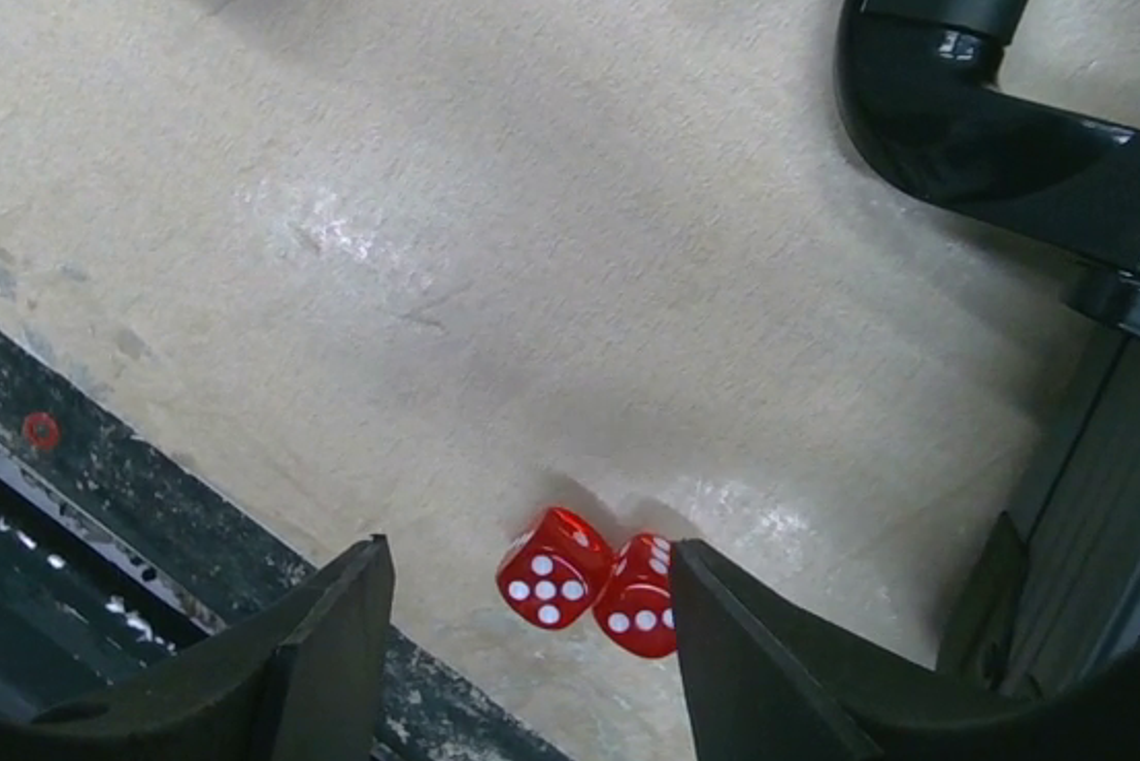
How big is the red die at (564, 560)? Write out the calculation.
Actual size ≈ 2.2 cm
Edge pixels: (515, 610), (594, 532)
Apparent size = √((594 - 515)² + (610 - 532)²) = 111 px
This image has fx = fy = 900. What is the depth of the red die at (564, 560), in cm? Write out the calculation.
Distance from the camera = focal length · actual size / apparent size = 900 · 2.2 / 111 = 17.8 cm
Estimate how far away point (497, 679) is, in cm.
20.3
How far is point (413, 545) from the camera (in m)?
0.199
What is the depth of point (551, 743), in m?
0.205
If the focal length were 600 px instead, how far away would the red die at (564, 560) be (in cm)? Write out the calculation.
Distance from the camera = focal length · actual size / apparent size = 600 · 2.2 / 111 = 11.9 cm
